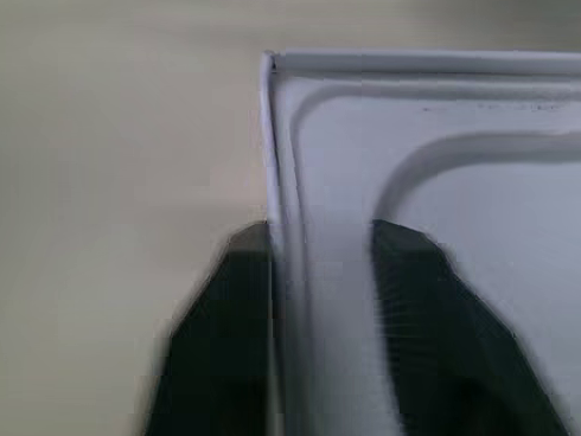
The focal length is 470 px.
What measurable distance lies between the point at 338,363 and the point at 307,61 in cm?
6.9

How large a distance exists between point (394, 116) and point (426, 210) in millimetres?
24

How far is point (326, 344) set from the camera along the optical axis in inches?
3.60

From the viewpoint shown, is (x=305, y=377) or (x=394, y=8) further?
(x=394, y=8)

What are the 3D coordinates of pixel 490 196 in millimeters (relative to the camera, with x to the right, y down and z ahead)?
(47, -5, 112)

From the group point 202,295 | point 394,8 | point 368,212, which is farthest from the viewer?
point 394,8

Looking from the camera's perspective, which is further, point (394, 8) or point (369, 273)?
point (394, 8)

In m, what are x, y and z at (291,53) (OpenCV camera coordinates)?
(0.000, -0.040, 0.111)

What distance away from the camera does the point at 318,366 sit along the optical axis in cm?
9.0

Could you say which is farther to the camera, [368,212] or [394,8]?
[394,8]

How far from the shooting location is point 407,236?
0.083m

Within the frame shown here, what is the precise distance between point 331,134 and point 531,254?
54 millimetres

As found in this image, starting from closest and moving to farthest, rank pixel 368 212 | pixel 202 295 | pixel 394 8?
1. pixel 202 295
2. pixel 368 212
3. pixel 394 8

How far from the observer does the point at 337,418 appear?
3.47 inches

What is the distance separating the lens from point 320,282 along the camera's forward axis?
0.096 metres

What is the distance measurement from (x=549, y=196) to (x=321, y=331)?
0.220 ft

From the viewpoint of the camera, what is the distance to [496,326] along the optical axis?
0.069 metres

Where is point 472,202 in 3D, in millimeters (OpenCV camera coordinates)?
(43, -4, 111)

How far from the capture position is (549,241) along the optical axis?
0.111 m

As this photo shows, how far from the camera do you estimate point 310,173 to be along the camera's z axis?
10.4 cm

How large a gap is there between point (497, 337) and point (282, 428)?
0.040 m

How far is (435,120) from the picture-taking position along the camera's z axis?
0.113 metres

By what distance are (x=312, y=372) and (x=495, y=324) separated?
3.5 centimetres
